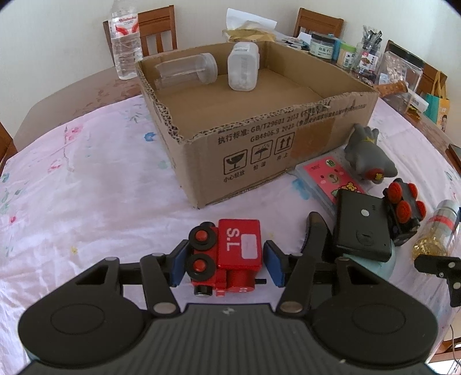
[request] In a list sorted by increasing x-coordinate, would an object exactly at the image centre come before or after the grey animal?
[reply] Before.
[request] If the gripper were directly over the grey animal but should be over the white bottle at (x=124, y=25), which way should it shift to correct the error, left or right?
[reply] Left.
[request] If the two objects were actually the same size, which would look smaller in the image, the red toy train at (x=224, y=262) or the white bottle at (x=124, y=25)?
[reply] The white bottle.
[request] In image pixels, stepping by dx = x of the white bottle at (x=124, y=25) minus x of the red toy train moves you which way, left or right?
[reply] Left.
